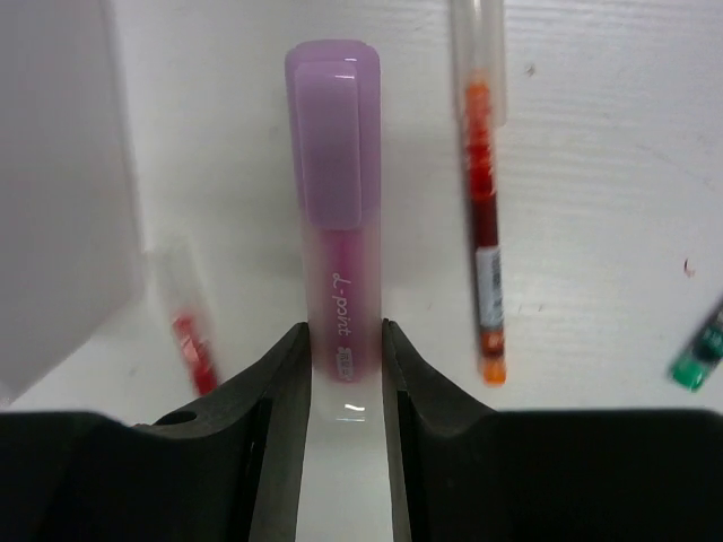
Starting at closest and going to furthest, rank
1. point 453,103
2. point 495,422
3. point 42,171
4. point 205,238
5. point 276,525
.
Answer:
point 495,422 < point 276,525 < point 42,171 < point 453,103 < point 205,238

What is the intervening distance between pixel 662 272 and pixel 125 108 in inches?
7.89

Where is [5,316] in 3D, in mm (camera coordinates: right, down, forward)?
(-93, 11, 115)

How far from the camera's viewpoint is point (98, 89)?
0.144 m

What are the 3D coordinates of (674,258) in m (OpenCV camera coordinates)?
(0.111, -0.006, 0.157)

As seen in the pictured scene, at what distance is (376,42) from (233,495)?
0.133m

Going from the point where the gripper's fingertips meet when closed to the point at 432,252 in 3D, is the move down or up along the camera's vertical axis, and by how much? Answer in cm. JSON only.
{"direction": "up", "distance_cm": 2.7}

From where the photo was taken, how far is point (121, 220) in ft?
0.532

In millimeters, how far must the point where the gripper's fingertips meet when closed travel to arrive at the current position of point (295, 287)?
38

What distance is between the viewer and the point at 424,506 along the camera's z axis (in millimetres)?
61

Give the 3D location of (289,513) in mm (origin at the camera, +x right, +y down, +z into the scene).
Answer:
(-16, 52, 97)

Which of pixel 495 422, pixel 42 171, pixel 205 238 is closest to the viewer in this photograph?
pixel 495 422

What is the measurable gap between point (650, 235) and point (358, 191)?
109mm

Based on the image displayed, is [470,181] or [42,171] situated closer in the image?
[42,171]

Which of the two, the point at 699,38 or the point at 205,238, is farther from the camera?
the point at 205,238

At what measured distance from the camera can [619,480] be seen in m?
0.031

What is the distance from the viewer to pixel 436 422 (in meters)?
0.066

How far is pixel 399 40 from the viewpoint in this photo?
0.139 meters

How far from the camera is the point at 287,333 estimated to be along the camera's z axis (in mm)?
131

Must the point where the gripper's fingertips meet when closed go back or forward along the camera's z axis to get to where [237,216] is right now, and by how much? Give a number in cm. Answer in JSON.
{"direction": "forward", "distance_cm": 1.9}

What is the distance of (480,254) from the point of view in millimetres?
157

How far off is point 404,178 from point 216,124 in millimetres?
69

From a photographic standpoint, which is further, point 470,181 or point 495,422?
point 470,181

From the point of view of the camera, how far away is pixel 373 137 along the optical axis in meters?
0.114

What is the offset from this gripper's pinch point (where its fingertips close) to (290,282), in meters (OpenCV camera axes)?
(-0.023, -0.016, 0.027)

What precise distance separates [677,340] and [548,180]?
83 millimetres

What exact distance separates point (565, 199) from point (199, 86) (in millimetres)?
131
